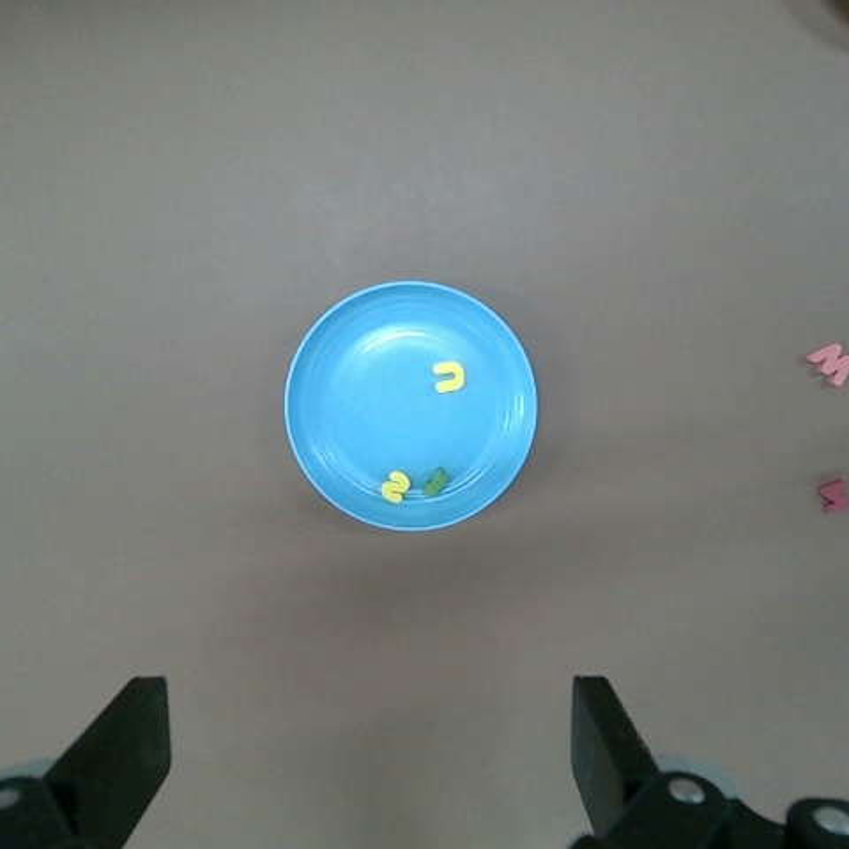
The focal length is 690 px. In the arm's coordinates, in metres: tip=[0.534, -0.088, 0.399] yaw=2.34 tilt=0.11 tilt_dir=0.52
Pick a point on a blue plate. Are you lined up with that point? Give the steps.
Blue plate: pixel (368, 416)
Going straight down, the gripper lands at: (415, 415)
Error right in the picture ≈ -0.037 m
Error up in the picture ≈ 0.000 m
Picture right, in the arm's axes = (cos(yaw), sin(yaw)) = (cos(2.34), sin(2.34)) = (-0.696, 0.718)
Picture up, in the arm's axes = (-sin(yaw), cos(yaw)) = (-0.718, -0.696)
Move = error right · picture right + error up · picture up = -0.037 · (-0.696, 0.718) + 0.000 · (-0.718, -0.696) = (0.026, -0.027) m
Goal = tip + move = (0.534, -0.088) + (0.026, -0.027) = (0.560, -0.115) m
Distance to move = √(0.026² + (-0.027)²) = 0.037 m
Lined up (within 0.02 m)? 0.037 ≥ 0.02, so no
